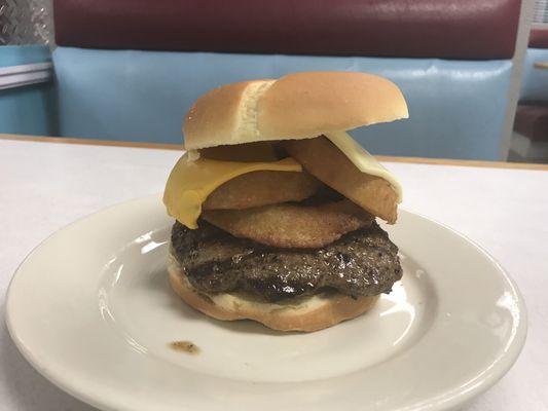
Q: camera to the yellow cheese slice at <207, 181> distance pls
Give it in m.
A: 0.381 meters
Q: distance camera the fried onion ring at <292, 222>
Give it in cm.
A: 38.0 centimeters
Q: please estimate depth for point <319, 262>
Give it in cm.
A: 37.6 centimeters
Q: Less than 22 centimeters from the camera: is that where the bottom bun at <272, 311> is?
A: no
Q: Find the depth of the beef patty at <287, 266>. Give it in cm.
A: 37.3 centimeters
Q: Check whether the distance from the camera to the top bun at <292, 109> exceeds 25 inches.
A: no
